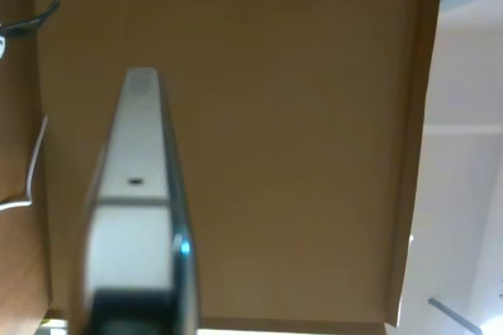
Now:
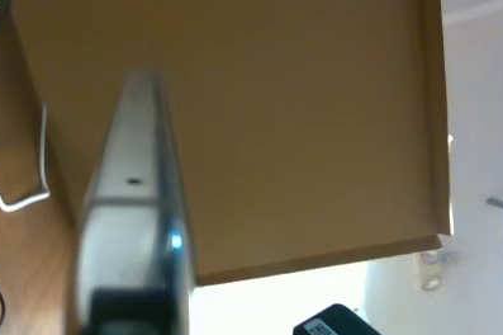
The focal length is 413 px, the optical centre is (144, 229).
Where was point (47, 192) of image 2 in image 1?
[29, 200]
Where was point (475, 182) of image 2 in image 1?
[422, 281]
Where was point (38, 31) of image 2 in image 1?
[58, 45]
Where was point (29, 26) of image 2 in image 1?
[50, 38]
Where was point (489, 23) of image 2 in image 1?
[456, 143]
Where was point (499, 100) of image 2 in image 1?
[454, 212]
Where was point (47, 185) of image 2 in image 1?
[30, 194]
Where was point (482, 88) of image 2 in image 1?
[441, 197]
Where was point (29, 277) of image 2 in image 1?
out of view
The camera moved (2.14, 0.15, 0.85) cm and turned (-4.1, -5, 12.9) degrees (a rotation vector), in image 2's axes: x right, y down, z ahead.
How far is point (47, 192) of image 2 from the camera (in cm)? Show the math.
In image 1: (29, 200)
Lens distortion: small
Corrected for the turn = (29, 200) rotated by (4.1, 5, -12.9) degrees = (59, 193)
Parallax in x = 59 - 47 = 12 px
Pixels from centre = 59 - 144 = -85 px
Depth = (focal length * move right - pixels from centre * move ahead) / parallax = (413 * 2.14 - (-85) * 0.85) / 12 = (883.82 - (-72.25)) / 12 = 956.07 / 12 = 79.7 cm
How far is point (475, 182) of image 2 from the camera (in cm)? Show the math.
In image 1: (422, 281)
Lens distortion: too large to triangulate
Depth ≈ 227.1 cm
